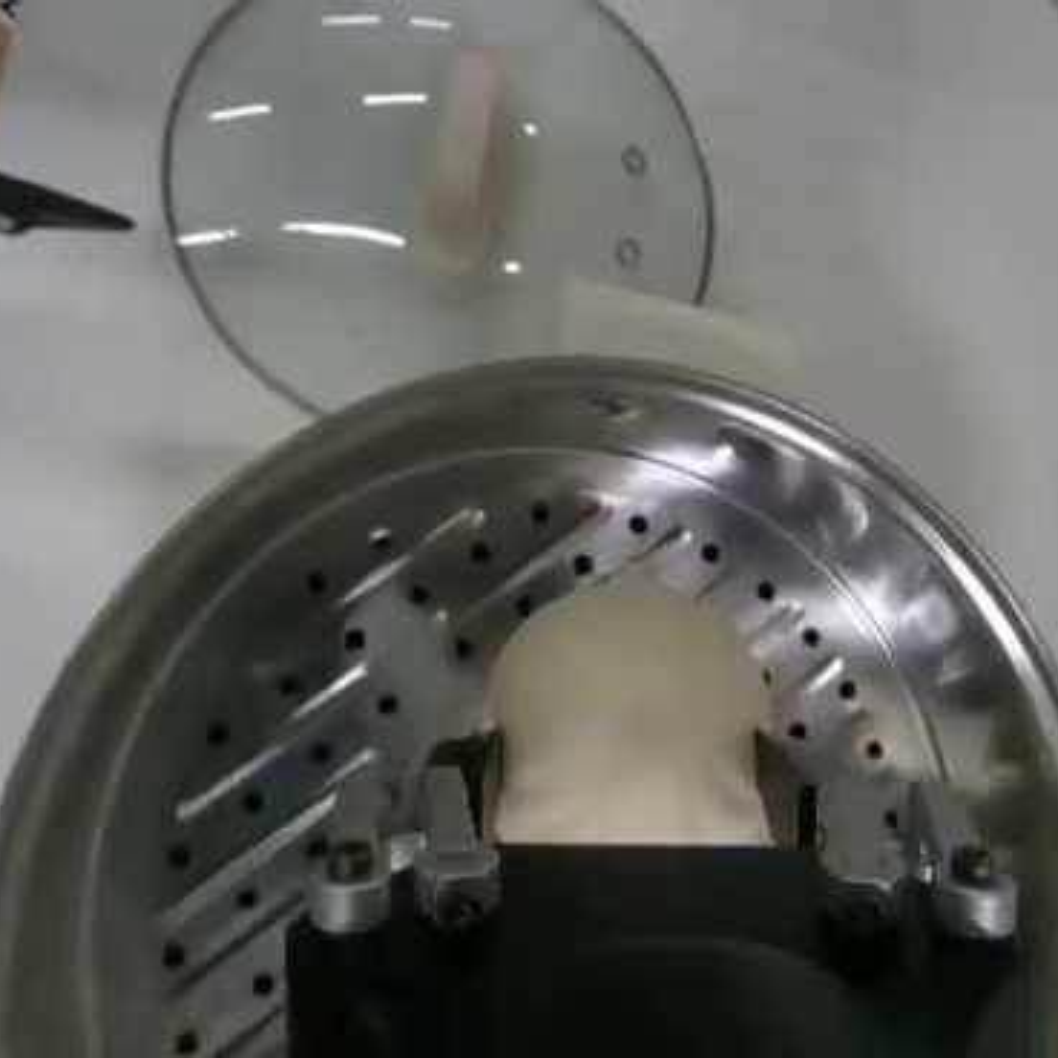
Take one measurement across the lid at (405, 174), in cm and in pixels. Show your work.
True size ≈ 27.8 cm
Opposite edges: (173, 234), (680, 104)
Size in pixels = sqrt((680 - 173)^2 + (234 - 104)^2) = 523 px
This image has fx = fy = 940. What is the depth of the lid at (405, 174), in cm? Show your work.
Distance = focal length * true size / size in pixels = 940 * 27.8 / 523 = 50.0 cm
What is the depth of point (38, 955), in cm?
22.3
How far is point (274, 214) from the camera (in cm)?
46.9
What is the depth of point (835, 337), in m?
0.526
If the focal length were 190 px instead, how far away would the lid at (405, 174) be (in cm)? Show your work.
Distance = focal length * true size / size in pixels = 190 * 27.8 / 523 = 10.1 cm
